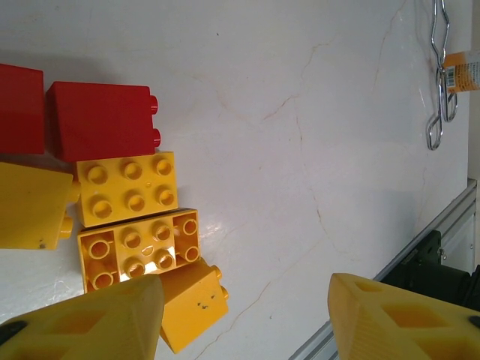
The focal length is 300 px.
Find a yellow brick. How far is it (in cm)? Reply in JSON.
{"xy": [159, 244], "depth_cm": 15.9}
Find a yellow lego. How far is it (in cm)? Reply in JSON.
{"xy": [35, 195], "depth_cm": 11.2}
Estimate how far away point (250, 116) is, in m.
0.214
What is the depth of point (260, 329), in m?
0.243
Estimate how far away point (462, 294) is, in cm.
35.1
